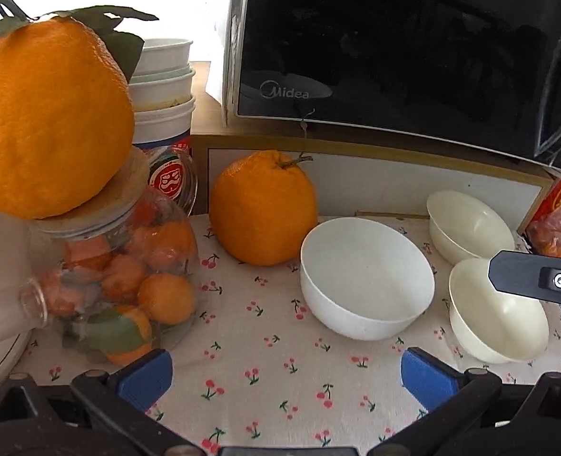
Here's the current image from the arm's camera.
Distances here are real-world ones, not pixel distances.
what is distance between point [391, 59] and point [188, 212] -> 0.227 m
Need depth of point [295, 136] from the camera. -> 0.353 m
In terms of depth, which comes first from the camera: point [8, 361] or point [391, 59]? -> Point [8, 361]
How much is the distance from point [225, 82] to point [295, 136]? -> 0.104 m
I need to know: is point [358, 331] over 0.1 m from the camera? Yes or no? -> Yes
